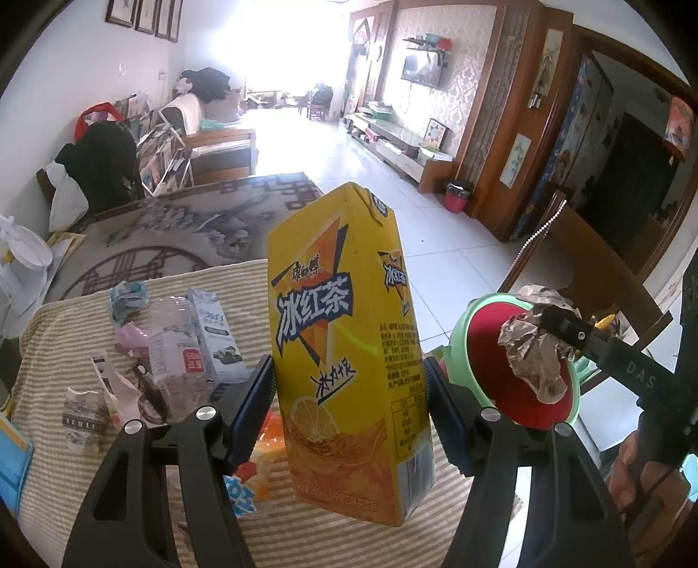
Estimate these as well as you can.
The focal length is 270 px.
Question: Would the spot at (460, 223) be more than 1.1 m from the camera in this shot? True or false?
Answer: true

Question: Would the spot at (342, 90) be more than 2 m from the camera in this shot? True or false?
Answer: true

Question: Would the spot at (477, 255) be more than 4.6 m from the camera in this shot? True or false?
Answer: false

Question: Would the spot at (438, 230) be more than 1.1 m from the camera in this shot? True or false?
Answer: true

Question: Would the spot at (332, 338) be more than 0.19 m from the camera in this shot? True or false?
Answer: false

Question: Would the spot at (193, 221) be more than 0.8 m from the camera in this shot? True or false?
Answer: false

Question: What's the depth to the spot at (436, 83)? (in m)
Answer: 2.07 m

